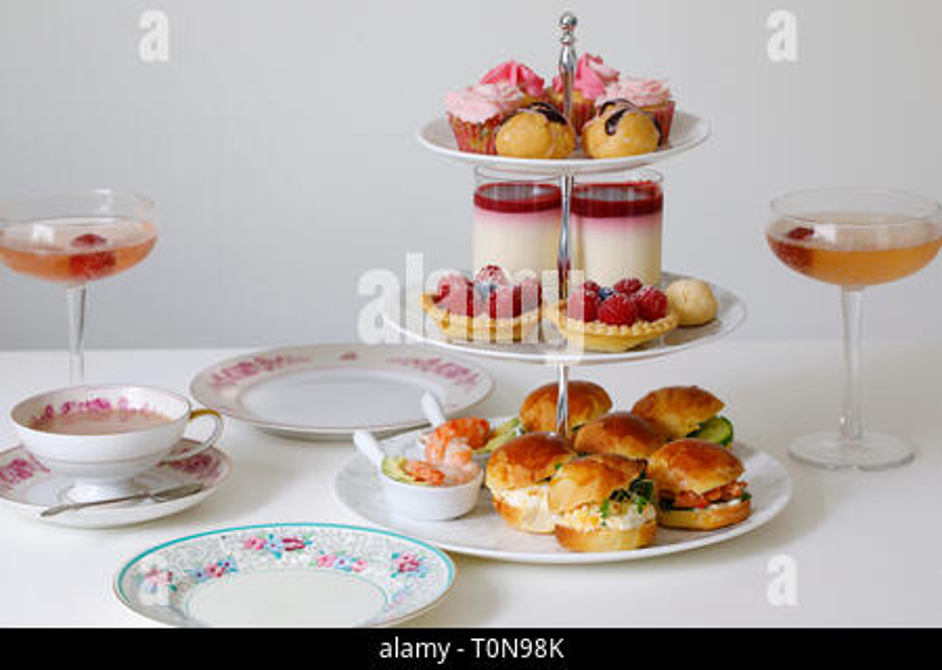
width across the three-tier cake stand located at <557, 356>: 0.25m
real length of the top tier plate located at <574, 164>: 0.17m
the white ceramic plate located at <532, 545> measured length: 0.26m
